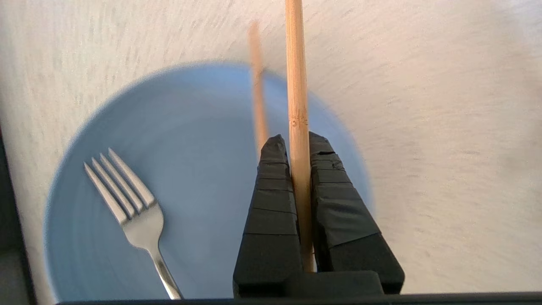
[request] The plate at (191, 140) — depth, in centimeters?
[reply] ~21.1 centimeters
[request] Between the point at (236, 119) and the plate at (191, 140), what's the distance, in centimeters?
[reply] ~3.8 centimeters
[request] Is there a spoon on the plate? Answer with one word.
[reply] No
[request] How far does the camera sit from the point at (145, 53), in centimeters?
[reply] ~22.1 centimeters
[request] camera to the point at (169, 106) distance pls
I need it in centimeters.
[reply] ~20.8 centimeters
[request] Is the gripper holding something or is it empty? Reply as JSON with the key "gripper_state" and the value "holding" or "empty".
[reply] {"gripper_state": "holding"}
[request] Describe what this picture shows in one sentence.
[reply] A black gripper holds a light wooden stick above a blue plate that has a metal fork and another wooden stick on it, all on a pale surface.
